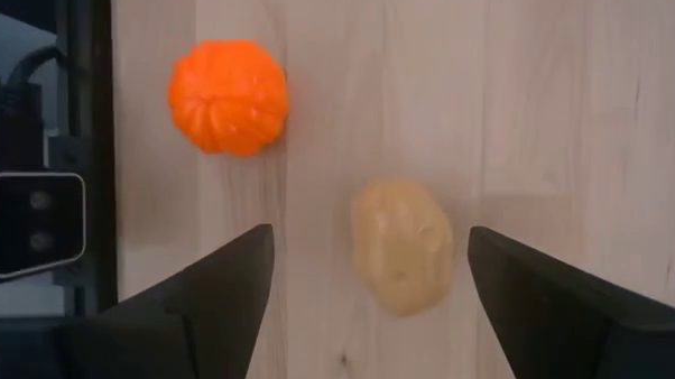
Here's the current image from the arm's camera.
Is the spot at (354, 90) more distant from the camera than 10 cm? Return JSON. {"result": true}
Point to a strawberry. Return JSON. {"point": null}
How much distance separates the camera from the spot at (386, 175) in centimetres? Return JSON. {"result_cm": 18.3}
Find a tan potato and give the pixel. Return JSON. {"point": [403, 243]}
